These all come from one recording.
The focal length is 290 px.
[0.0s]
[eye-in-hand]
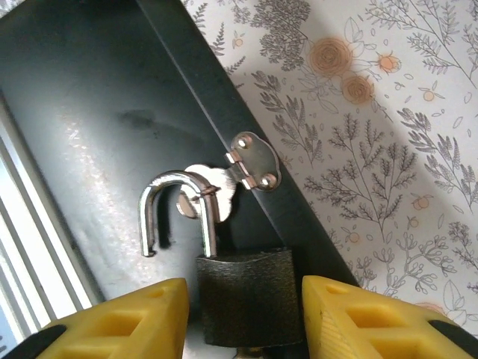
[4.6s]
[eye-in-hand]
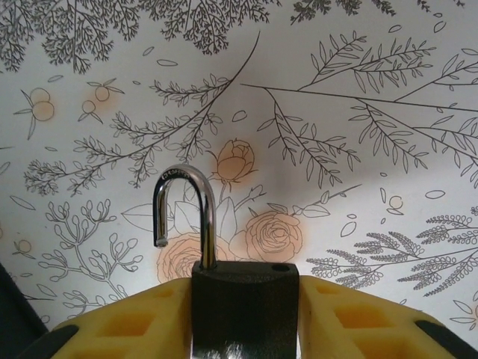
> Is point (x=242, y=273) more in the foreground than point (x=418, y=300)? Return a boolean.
true
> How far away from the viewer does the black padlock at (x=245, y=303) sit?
3.2 in
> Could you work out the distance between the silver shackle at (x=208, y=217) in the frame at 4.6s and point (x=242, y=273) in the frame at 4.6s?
0.8 in
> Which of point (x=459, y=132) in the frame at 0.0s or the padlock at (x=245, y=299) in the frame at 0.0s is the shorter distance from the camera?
the padlock at (x=245, y=299) in the frame at 0.0s
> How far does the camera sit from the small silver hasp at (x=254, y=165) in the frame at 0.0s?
4.0 in
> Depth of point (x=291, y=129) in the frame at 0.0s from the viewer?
11.1 in
